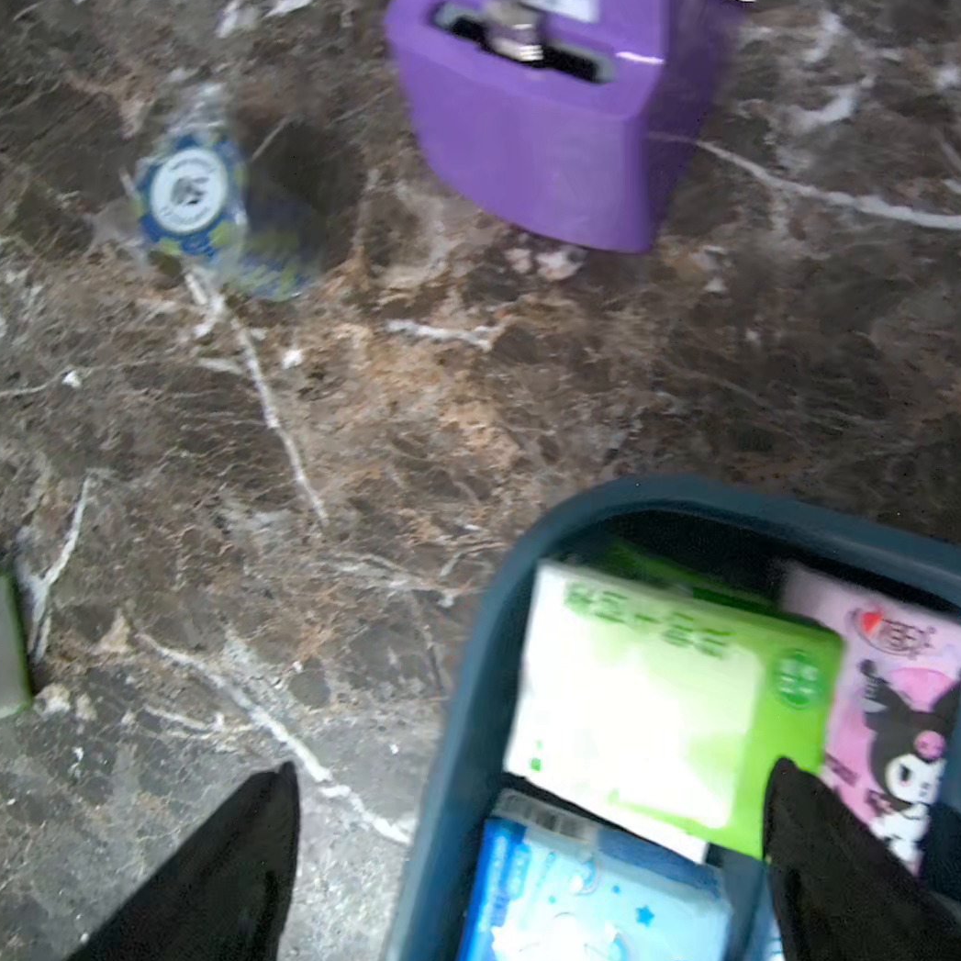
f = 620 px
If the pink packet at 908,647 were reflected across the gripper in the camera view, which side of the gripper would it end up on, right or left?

left

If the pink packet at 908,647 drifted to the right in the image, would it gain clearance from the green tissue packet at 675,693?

yes

